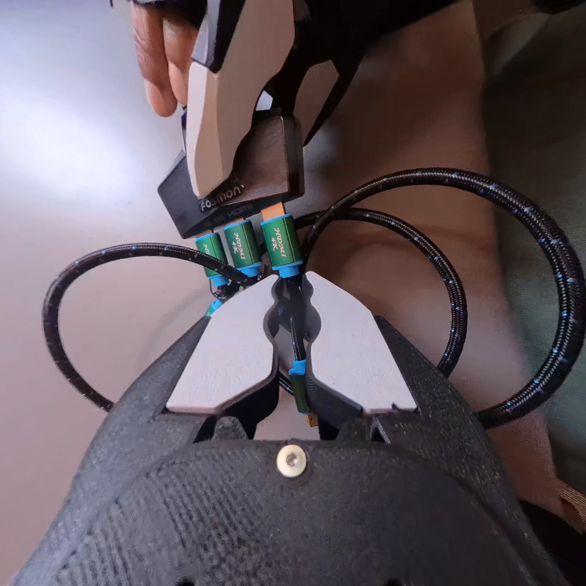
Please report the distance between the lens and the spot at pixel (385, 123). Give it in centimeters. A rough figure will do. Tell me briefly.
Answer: The spot at pixel (385, 123) has a depth from the camera of 18 cm.
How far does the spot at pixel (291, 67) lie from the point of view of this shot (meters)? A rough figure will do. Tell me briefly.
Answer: From the lens, the spot at pixel (291, 67) is about 0.12 m away.
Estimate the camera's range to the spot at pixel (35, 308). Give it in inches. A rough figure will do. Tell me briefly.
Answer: Seen from the camera, the spot at pixel (35, 308) lies at a depth of 8 in.
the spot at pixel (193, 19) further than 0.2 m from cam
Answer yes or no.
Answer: No
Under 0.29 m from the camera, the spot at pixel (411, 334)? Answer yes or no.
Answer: Yes
